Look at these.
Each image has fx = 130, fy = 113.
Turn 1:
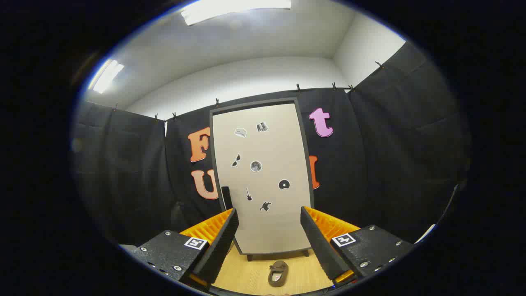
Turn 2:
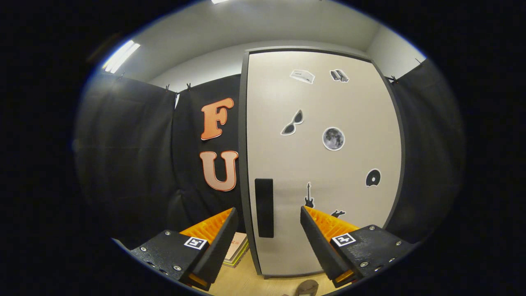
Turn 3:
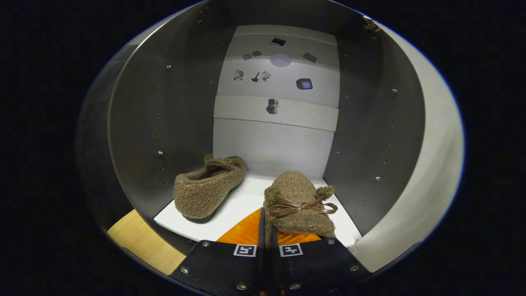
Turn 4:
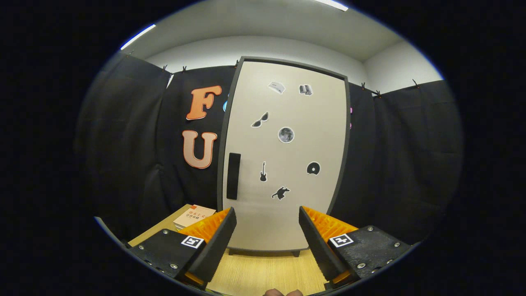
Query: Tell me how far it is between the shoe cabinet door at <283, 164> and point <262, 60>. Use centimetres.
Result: 34.9 cm
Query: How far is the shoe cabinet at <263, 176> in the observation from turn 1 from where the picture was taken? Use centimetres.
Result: 48.2 cm
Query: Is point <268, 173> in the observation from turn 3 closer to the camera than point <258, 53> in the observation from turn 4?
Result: yes
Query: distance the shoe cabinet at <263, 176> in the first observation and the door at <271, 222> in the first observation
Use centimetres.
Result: 21.6 cm
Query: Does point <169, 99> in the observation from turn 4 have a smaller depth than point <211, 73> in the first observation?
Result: yes
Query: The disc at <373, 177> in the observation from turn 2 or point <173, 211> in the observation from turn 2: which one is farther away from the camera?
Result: point <173, 211> in the observation from turn 2
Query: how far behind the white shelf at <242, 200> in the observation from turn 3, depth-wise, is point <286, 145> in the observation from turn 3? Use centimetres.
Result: 10.9 cm
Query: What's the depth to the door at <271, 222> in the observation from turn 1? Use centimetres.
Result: 46.7 cm
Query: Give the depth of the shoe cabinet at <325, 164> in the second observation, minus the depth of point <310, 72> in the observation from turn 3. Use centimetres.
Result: -6.4 cm
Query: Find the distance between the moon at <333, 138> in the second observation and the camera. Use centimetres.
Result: 21.8 cm
